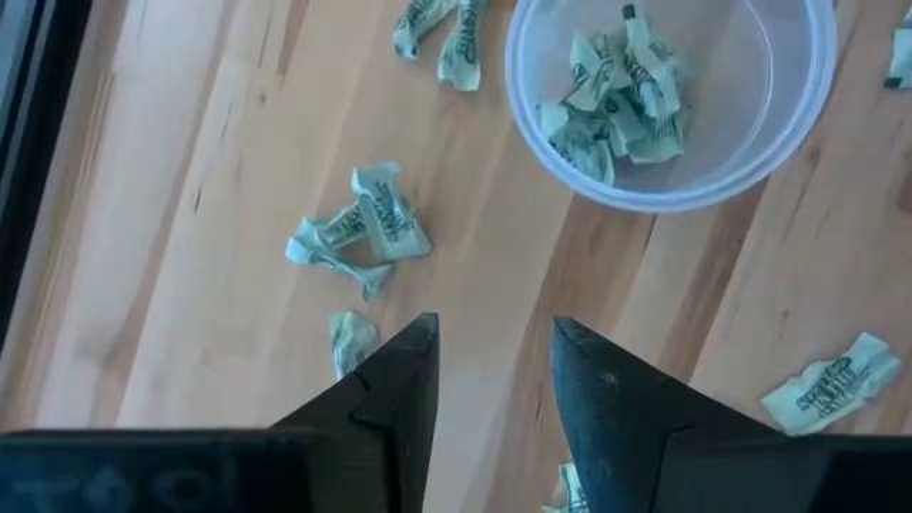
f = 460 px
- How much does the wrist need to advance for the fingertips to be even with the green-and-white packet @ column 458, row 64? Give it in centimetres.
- 16.9cm.
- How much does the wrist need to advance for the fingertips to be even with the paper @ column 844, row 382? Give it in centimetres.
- 9.3cm.
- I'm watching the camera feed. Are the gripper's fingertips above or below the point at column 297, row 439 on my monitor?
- Above.
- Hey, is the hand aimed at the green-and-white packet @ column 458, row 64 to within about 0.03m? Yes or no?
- No.
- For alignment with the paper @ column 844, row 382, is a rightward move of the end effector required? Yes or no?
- Yes.
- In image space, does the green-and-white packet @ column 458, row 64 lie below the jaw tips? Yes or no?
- No.
